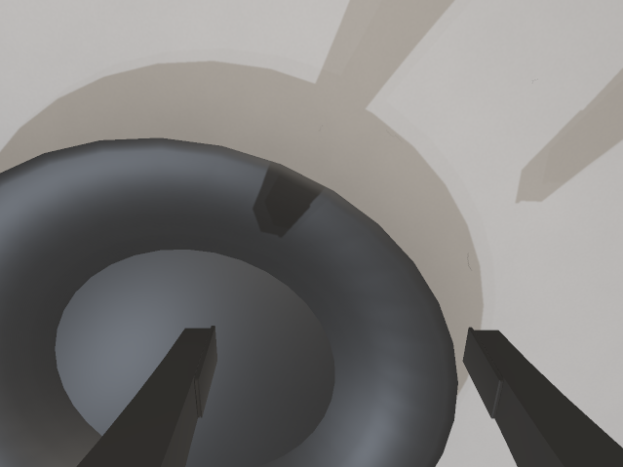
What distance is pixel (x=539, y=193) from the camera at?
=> 13.1 cm
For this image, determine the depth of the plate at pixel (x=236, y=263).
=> 13.8 cm
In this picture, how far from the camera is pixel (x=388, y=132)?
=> 12.5 cm
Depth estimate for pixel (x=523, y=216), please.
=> 13.4 cm
